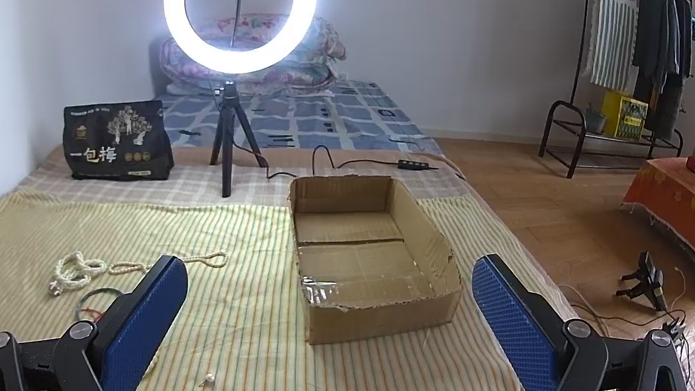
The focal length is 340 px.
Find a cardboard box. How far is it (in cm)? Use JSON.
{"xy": [378, 270], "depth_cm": 41.0}
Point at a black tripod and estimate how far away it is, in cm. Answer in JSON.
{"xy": [231, 109], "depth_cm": 59.0}
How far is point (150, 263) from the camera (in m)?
0.39
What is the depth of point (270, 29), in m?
1.20
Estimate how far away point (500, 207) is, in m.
1.24
